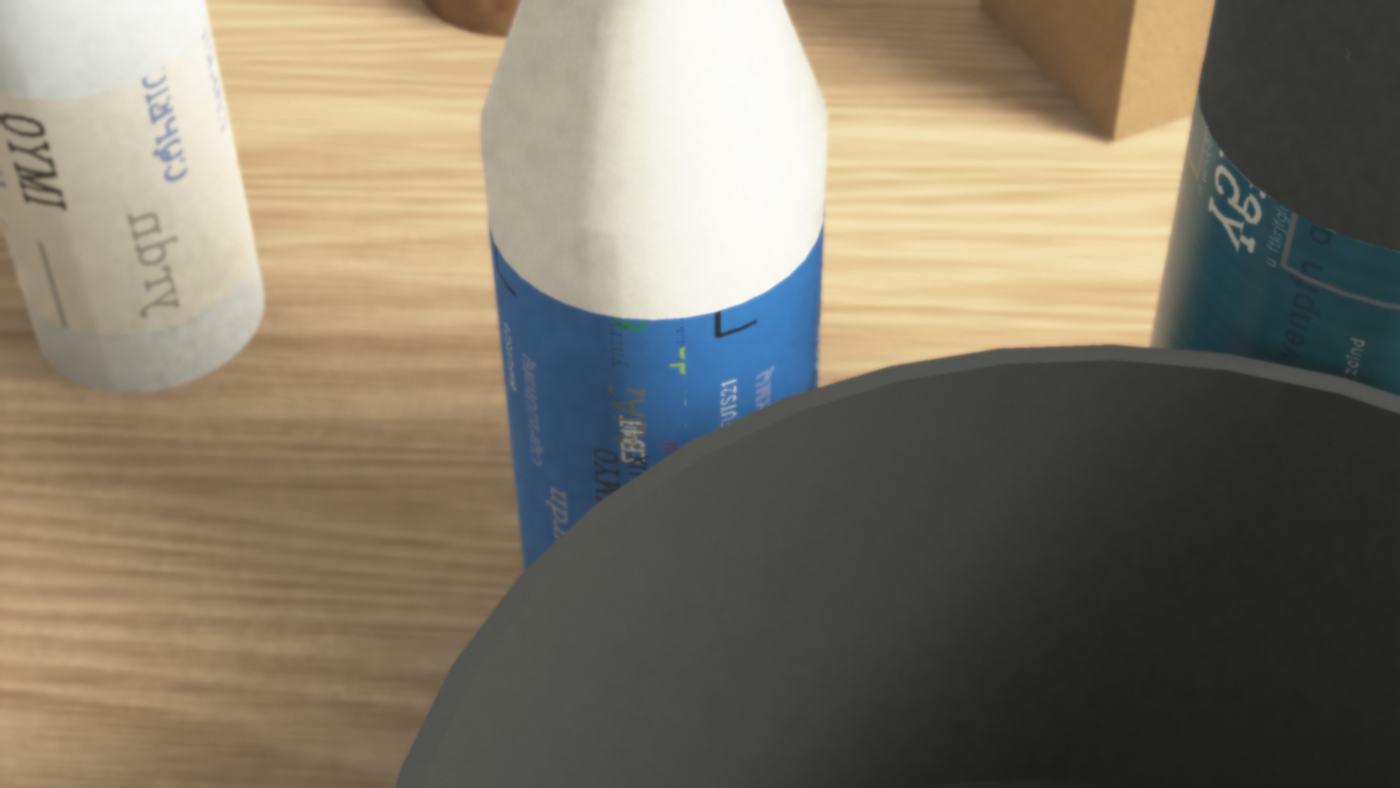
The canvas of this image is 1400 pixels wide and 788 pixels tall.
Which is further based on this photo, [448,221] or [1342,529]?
[448,221]

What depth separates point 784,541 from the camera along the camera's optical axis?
29.8 cm

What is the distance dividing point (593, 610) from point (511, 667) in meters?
0.017

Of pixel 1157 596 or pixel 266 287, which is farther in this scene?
pixel 266 287

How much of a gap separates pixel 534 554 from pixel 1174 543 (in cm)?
10.2

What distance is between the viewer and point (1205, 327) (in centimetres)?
30.3

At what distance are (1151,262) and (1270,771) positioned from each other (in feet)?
0.444

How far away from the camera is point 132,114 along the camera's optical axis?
1.234 ft

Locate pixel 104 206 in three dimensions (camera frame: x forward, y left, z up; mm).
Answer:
(387, 104, 33)

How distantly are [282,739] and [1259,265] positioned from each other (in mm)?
176

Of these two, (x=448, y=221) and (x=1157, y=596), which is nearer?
(x=1157, y=596)

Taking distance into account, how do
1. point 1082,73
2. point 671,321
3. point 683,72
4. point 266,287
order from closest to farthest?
point 683,72 → point 671,321 → point 266,287 → point 1082,73

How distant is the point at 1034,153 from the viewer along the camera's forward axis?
466 millimetres

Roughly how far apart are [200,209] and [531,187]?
0.127 metres

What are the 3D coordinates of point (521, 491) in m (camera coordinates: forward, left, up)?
(0.346, 0.028, -0.015)

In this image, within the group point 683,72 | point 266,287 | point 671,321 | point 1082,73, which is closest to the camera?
point 683,72

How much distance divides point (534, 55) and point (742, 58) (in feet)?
0.089

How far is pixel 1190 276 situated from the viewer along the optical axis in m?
0.304

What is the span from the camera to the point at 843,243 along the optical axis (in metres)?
0.447

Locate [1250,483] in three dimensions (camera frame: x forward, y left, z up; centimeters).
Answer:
(29.9, -7.4, -1.2)

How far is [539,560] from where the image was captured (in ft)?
0.870

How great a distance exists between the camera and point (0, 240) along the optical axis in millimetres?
450

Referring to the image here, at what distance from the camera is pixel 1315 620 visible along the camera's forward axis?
1.020 ft
